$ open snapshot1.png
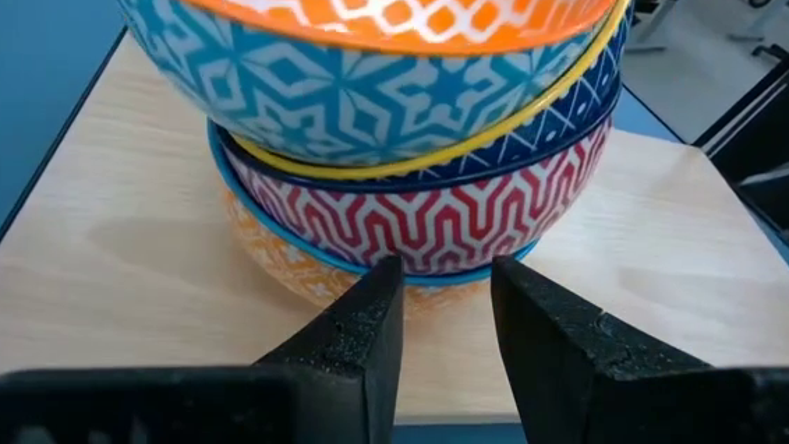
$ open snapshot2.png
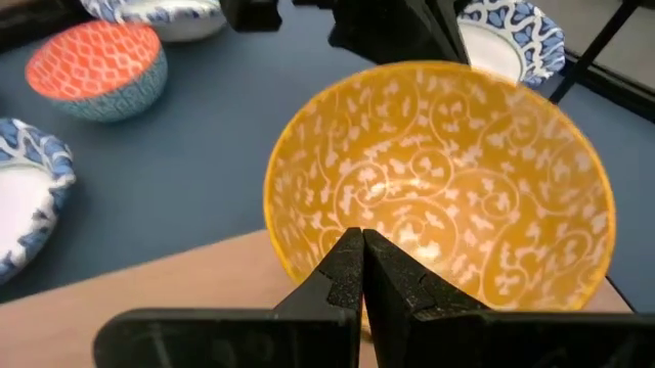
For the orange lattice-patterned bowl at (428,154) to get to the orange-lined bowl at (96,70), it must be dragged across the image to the left.
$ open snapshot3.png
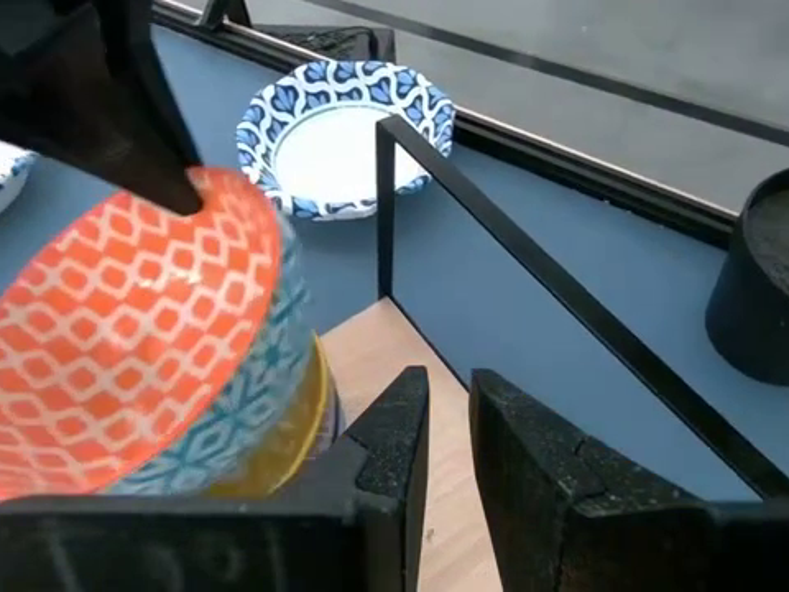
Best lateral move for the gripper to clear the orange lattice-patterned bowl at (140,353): right.
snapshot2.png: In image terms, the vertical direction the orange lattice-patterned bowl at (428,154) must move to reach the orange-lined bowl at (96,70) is up.
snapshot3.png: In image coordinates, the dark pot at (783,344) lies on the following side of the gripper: right.
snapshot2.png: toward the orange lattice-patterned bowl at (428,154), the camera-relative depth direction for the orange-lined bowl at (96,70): closer
